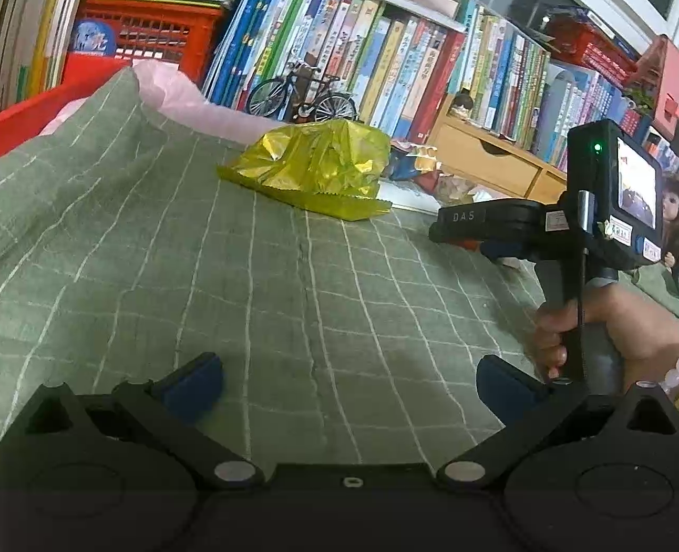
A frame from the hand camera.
depth of the yellow foil bag
I need it in cm. Roughly is fine.

About 33 centimeters

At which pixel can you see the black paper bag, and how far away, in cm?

Not visible

